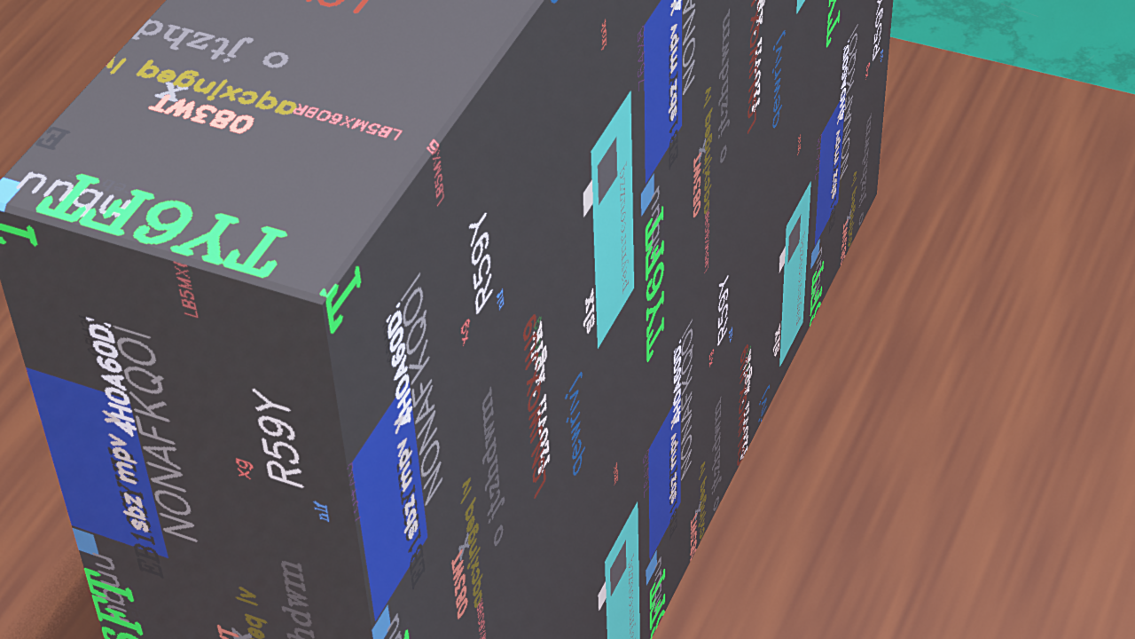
Q1. Which is closer: the point at (554, 397), the point at (756, 123)?
A1. the point at (554, 397)

Q2. Are the camera and the point at (969, 32) separated by more than 3000 millimetres?
A2. no

Q3. Can you tell how far the point at (751, 438) is from the camera (millimeters)? Roughly is fine.
A3. Approximately 563 millimetres.

Q4. Quick check: how far is the point at (276, 530) from the point at (756, 123) (millimeters)? Roughly is fine.
A4. Straight line: 184 millimetres.

Q5. Tell me the distance from the viewpoint to the point at (233, 599). (in millimeters) Roughly is fine.
A5. The point at (233, 599) sits about 361 millimetres away.

Q6. Next, the distance between the point at (751, 438) and the point at (558, 294). (in millimeters) Roughly is fine.
A6. Roughly 182 millimetres in a straight line.

Q7. Report the depth value at the point at (276, 530). (in millimeters) Roughly is fine.
A7. Approximately 342 millimetres.

Q8. Tell me the distance from the camera to the point at (558, 294). (in millimeters) Roughly is fine.
A8. Close to 391 millimetres.

